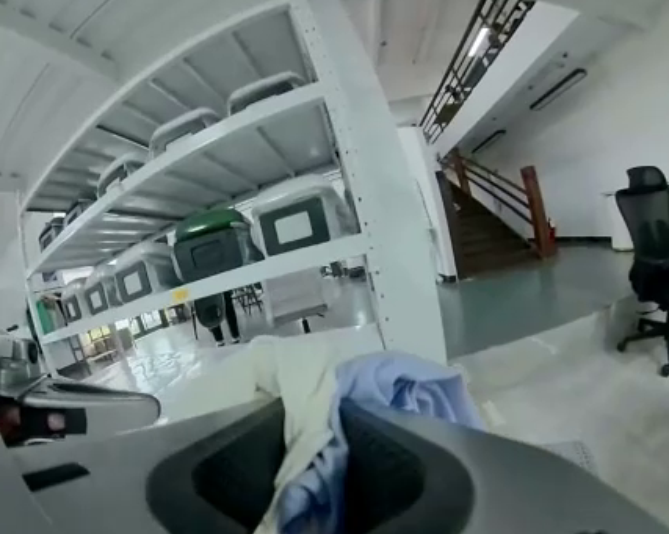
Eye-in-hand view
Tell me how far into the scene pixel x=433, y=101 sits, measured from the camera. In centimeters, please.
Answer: approx. 484.0 cm
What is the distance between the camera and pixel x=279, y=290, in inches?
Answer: approx. 67.2 in
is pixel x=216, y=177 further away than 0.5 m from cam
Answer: yes
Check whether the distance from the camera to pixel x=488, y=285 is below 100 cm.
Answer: no
